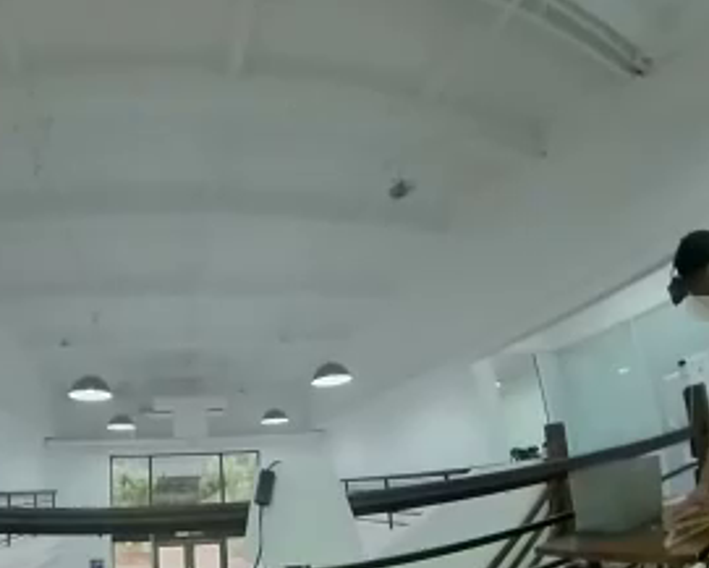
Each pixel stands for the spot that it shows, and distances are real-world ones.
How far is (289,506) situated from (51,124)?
9.492ft

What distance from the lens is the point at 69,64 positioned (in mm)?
1897

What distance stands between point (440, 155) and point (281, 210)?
1455 millimetres

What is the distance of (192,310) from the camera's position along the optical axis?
14.171ft

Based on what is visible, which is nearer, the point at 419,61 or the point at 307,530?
the point at 307,530

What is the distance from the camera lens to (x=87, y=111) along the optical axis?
7.245ft

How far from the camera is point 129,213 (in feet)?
10.10

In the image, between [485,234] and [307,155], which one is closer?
[307,155]

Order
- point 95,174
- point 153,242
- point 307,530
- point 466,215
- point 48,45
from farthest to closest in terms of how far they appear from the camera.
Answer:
1. point 466,215
2. point 153,242
3. point 95,174
4. point 48,45
5. point 307,530

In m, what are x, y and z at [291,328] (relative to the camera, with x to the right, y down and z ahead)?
(-0.797, 0.568, 5.156)

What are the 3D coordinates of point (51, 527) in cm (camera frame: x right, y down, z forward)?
(-74.0, 60.9, 67.4)

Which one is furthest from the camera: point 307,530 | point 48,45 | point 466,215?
point 466,215

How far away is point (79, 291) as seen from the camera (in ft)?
11.58

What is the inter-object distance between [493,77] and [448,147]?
717 millimetres

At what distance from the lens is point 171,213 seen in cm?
324.7

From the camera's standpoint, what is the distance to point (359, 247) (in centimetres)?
436.2

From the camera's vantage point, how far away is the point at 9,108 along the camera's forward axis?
6.260 feet

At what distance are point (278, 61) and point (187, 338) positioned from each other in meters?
3.51

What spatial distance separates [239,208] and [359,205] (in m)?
1.14

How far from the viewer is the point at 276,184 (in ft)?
11.18

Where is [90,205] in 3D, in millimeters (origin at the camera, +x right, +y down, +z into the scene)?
(-2146, -769, 2882)

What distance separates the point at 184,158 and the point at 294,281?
6.763ft

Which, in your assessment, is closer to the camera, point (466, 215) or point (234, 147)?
point (234, 147)
